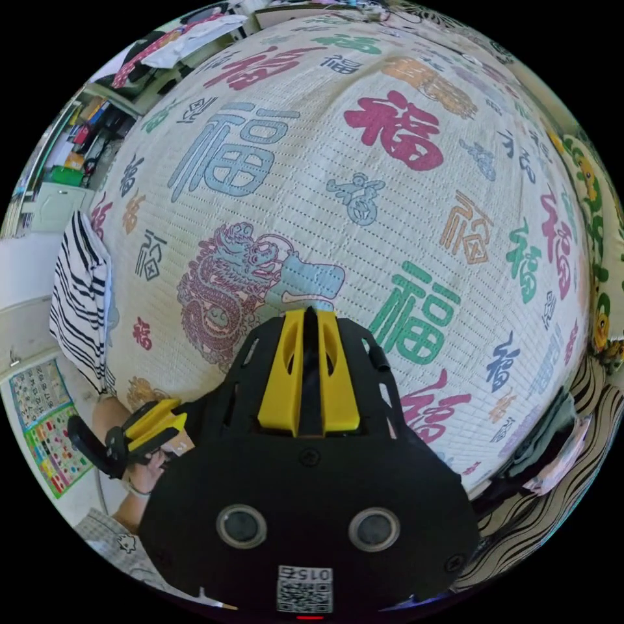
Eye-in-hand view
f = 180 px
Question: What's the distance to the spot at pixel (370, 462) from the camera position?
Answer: 4.2cm.

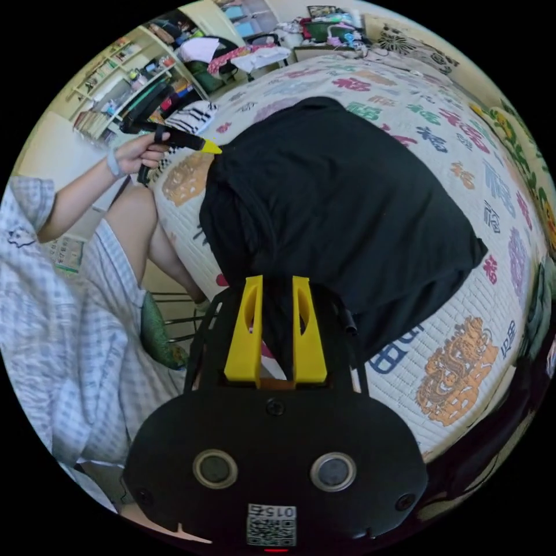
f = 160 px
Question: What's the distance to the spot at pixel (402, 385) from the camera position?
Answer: 13.6cm.

